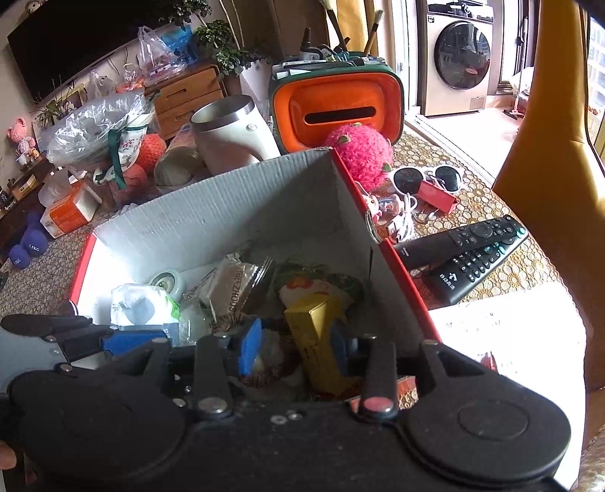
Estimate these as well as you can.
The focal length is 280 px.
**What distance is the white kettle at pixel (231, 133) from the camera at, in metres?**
Around 0.30 metres.

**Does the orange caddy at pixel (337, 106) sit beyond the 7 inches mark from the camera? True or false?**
True.

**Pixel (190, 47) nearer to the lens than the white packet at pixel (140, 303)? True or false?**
False.

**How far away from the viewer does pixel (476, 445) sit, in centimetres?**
Around 4 centimetres.

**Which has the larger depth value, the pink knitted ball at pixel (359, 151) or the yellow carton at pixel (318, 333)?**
The pink knitted ball.

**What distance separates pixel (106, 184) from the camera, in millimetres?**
Around 430 millimetres.

